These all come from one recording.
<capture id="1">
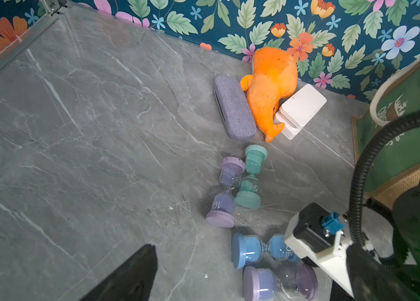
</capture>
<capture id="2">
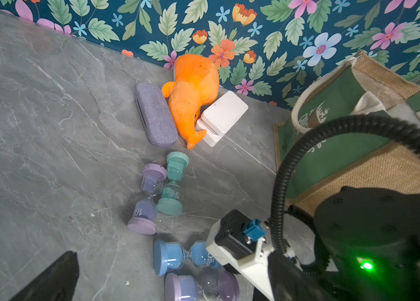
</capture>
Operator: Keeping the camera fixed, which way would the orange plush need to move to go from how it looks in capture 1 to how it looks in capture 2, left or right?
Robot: left
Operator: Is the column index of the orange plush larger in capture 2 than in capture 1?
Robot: no
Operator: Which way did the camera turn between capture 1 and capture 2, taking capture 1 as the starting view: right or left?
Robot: right
